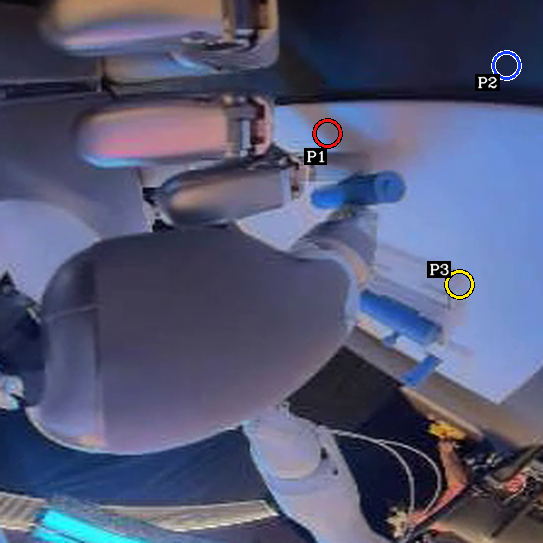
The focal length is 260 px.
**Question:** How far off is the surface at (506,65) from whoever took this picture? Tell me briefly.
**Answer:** Roughly 0.048m.

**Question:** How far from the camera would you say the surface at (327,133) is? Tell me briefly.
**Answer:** 0.124m from the camera.

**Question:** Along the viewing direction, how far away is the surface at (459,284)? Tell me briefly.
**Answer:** Roughly 0.153m from the viewpoint.

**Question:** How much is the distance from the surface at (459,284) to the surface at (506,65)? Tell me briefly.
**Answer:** roughly 0.133m

